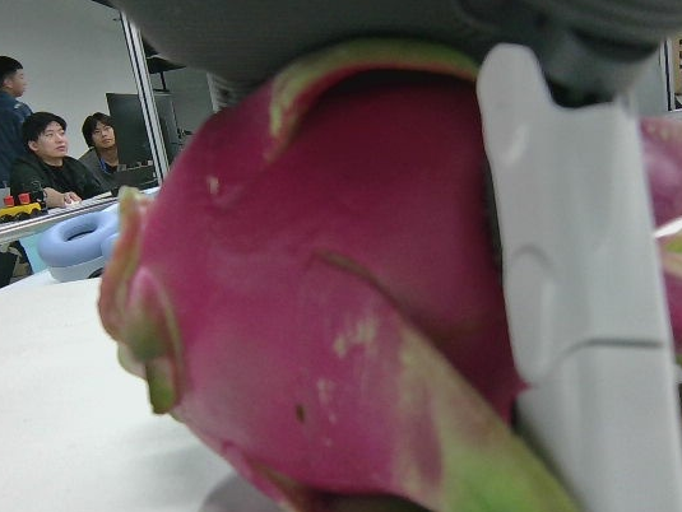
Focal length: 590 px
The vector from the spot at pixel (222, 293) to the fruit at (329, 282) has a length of 19 mm.
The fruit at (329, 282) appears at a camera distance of 86 mm.
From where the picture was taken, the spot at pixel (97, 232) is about 535 mm away.
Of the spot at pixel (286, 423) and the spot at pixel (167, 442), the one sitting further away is the spot at pixel (167, 442).
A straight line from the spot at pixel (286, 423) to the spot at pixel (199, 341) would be 19 mm long.
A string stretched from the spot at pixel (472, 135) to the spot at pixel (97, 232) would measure 509 mm.
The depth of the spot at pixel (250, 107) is 91 mm.
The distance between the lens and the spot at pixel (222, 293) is 93 mm.
